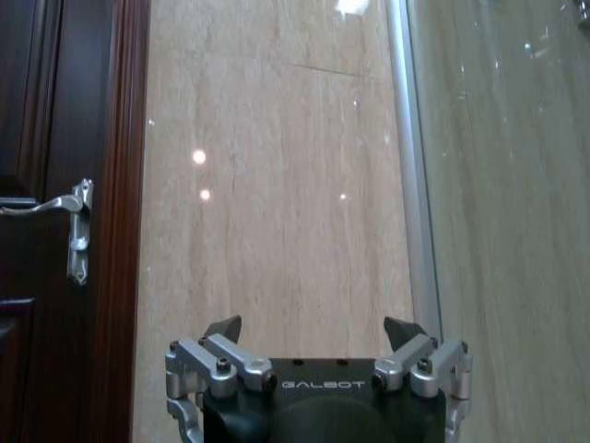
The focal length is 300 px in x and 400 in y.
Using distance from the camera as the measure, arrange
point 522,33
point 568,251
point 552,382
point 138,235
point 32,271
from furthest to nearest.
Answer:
point 522,33 > point 568,251 > point 552,382 > point 32,271 > point 138,235

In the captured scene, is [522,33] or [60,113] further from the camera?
[522,33]

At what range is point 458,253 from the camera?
63.4cm

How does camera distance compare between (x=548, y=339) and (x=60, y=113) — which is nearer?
(x=60, y=113)

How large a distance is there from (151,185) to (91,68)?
23.8 cm

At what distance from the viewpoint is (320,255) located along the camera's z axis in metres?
0.564

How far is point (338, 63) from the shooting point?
26.03 inches

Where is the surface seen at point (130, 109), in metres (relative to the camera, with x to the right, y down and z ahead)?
(-0.273, -0.145, 0.478)

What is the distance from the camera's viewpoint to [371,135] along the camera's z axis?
0.648 metres

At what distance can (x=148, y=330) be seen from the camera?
45.6 cm

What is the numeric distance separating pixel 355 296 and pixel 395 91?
374 mm

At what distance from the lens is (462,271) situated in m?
0.631

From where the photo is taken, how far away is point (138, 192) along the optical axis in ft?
1.556

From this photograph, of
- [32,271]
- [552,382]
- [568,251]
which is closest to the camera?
[32,271]

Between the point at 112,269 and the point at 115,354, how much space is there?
0.092 meters

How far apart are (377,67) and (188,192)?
47.2cm

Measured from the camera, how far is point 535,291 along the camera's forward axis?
702mm

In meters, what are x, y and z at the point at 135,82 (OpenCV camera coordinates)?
(-0.271, -0.181, 0.488)

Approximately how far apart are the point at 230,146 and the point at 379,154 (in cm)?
31.3

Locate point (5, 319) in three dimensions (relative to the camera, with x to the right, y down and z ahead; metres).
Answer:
(-0.484, 0.113, 0.489)

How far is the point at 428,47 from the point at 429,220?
33.0 cm

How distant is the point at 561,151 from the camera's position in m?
0.823

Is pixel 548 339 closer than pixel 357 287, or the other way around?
pixel 357 287
